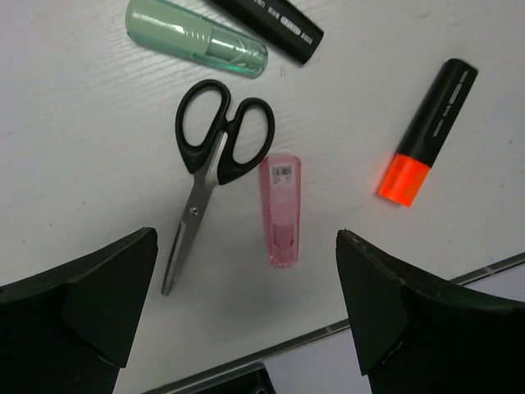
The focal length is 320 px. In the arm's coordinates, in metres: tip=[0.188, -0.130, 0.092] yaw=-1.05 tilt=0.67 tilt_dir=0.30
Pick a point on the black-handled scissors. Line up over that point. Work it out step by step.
Black-handled scissors: at (212, 164)
Where the gripper would land: (229, 197)
Error right in the picture ≈ -0.012 m
Error up in the picture ≈ 0.024 m
Picture right, in the arm's axes = (cos(yaw), sin(yaw)) = (cos(-1.05), sin(-1.05)) = (0.498, -0.867)
Picture up, in the arm's axes = (-sin(yaw), cos(yaw)) = (0.867, 0.498)
Move = error right · picture right + error up · picture up = -0.012 · (0.498, -0.867) + 0.024 · (0.867, 0.498) = (0.015, 0.022) m
Goal = tip + move = (0.188, -0.130) + (0.015, 0.022) = (0.203, -0.108) m
Distance to move = √(0.015² + 0.022²) = 0.027 m
Already lined up (within 0.02 m)? 0.027 ≥ 0.02, so no
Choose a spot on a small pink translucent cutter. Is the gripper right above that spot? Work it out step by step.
Small pink translucent cutter: at (280, 168)
Where the gripper would land: (229, 197)
Error right in the picture ≈ 0.033 m
Error up in the picture ≈ 0.021 m
Picture right, in the arm's axes = (cos(yaw), sin(yaw)) = (cos(-1.05), sin(-1.05)) = (0.498, -0.867)
Picture up, in the arm's axes = (-sin(yaw), cos(yaw)) = (0.867, 0.498)
Move = error right · picture right + error up · picture up = 0.033 · (0.498, -0.867) + 0.021 · (0.867, 0.498) = (0.035, -0.018) m
Goal = tip + move = (0.188, -0.130) + (0.035, -0.018) = (0.223, -0.148) m
Distance to move = √(0.035² + (-0.018)²) = 0.039 m
Lined up (within 0.02 m)? 0.039 ≥ 0.02, so no
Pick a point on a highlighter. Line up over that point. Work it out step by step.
Highlighter: at (431, 126)
Where the gripper would land: (229, 197)
Error right in the picture ≈ 0.138 m
Error up in the picture ≈ 0.050 m
Picture right, in the arm's axes = (cos(yaw), sin(yaw)) = (cos(-1.05), sin(-1.05)) = (0.498, -0.867)
Picture up, in the arm's axes = (-sin(yaw), cos(yaw)) = (0.867, 0.498)
Move = error right · picture right + error up · picture up = 0.138 · (0.498, -0.867) + 0.050 · (0.867, 0.498) = (0.112, -0.095) m
Goal = tip + move = (0.188, -0.130) + (0.112, -0.095) = (0.300, -0.225) m
Distance to move = √(0.112² + (-0.095)²) = 0.147 m
Already lined up (within 0.02 m)? 0.147 ≥ 0.02, so no
